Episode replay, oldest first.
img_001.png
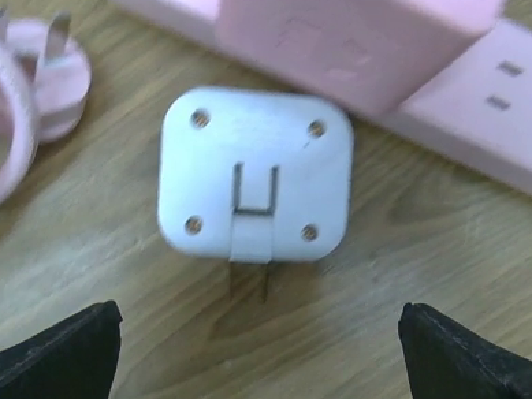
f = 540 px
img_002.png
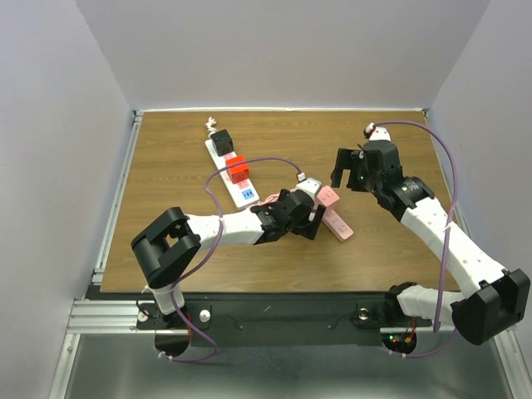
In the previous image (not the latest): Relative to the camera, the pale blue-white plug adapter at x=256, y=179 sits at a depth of 18.2 cm.
